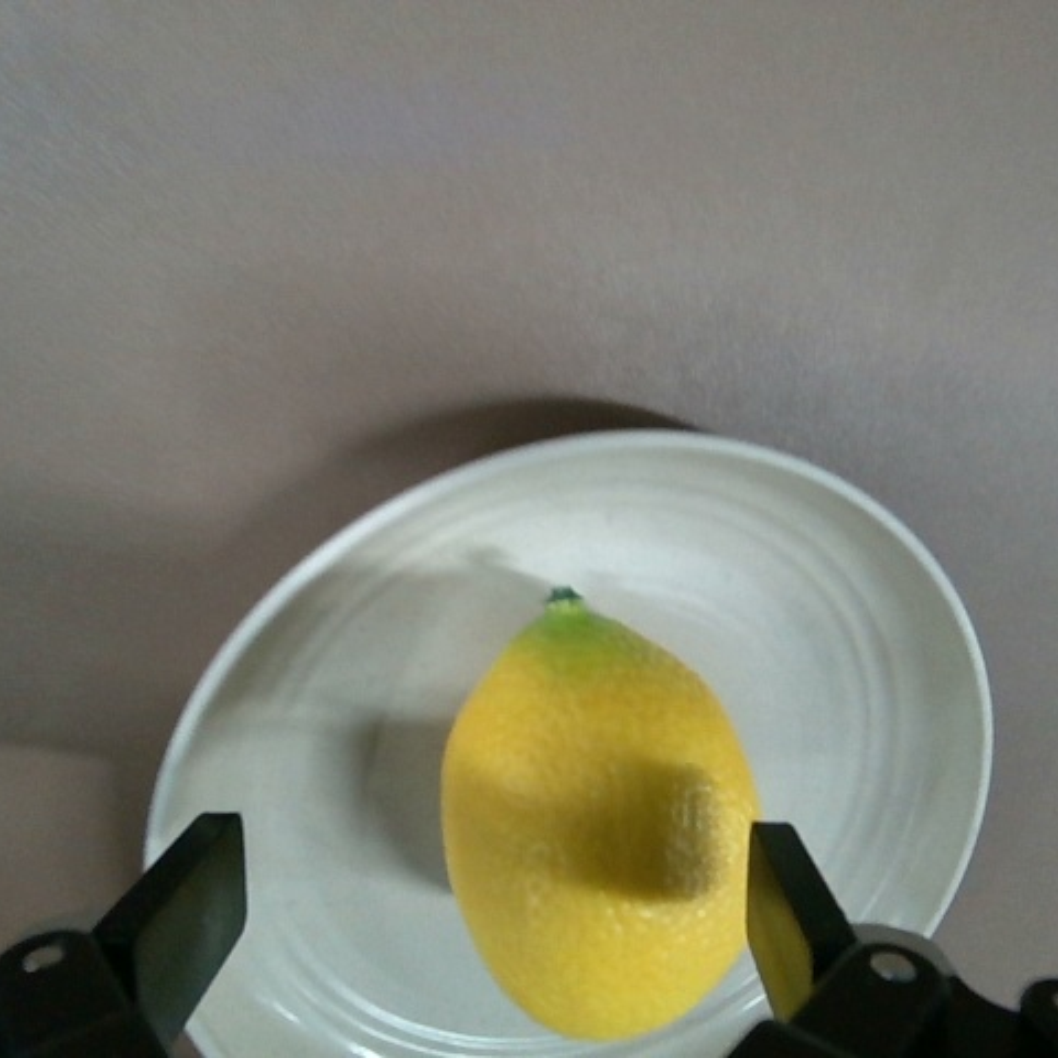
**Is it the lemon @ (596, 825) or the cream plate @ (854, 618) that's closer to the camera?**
the lemon

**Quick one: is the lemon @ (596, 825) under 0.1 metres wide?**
yes

